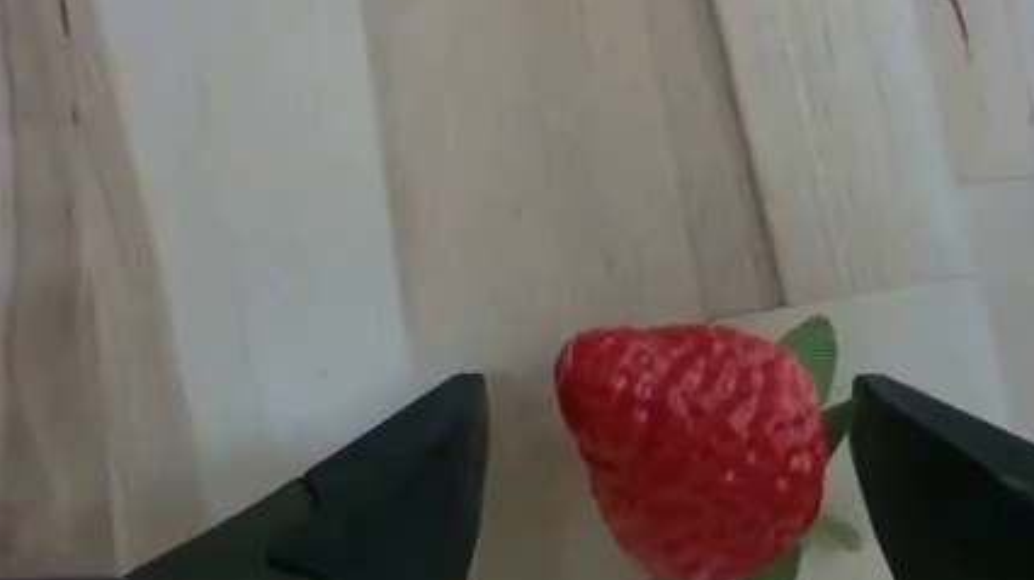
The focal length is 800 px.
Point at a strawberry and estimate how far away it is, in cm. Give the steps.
Position in the image: (690, 445)
Opposite edges: (581, 456), (826, 456)
Apparent size = 826 − 581 = 245 px
Real size ≈ 3.0 cm
Depth = focal length × real size ÷ apparent size = 800 × 3.0 ÷ 245 = 9.8 cm
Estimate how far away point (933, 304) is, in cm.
12.3
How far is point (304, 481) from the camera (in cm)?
7.4
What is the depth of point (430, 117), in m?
0.12
